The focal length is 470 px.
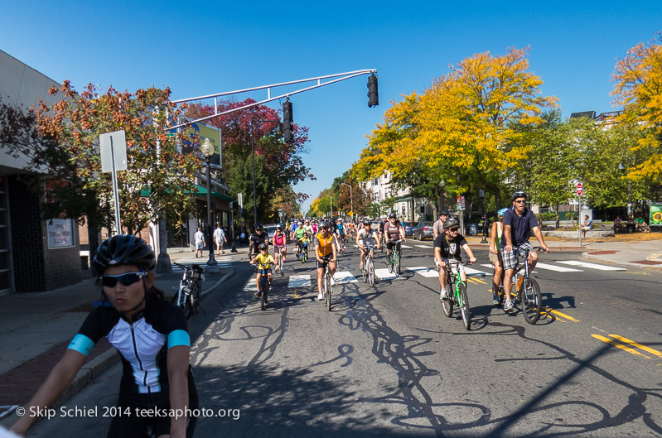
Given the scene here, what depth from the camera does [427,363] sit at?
543 centimetres

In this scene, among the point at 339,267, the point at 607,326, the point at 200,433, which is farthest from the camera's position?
the point at 339,267

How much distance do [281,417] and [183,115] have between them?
344 inches

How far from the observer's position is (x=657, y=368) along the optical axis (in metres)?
4.89

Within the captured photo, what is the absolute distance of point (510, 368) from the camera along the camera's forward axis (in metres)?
5.09

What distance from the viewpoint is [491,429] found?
144 inches

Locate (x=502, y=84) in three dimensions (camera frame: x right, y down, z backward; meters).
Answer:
(10.68, -8.36, -29.47)

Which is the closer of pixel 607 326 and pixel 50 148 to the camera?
pixel 607 326

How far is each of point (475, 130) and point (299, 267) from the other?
56.7 ft

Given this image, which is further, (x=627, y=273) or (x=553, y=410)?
(x=627, y=273)

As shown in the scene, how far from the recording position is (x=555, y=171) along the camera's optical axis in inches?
1341

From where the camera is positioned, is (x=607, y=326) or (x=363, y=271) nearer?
(x=607, y=326)

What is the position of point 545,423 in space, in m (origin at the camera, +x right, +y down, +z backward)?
(1.68, 1.60, -3.71)

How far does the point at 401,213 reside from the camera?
244 ft

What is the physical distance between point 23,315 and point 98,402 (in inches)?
222

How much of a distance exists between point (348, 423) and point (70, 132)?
8320 millimetres

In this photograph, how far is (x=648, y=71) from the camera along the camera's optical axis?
23.5 metres

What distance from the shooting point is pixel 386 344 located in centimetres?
635

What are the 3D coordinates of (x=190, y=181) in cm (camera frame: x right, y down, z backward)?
(-304, -81, -1023)

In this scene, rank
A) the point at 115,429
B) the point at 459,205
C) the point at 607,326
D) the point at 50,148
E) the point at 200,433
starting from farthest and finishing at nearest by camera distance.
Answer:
1. the point at 459,205
2. the point at 50,148
3. the point at 607,326
4. the point at 200,433
5. the point at 115,429

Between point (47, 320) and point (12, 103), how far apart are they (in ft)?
16.5

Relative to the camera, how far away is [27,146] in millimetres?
9750

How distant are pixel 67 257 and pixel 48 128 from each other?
20.1ft
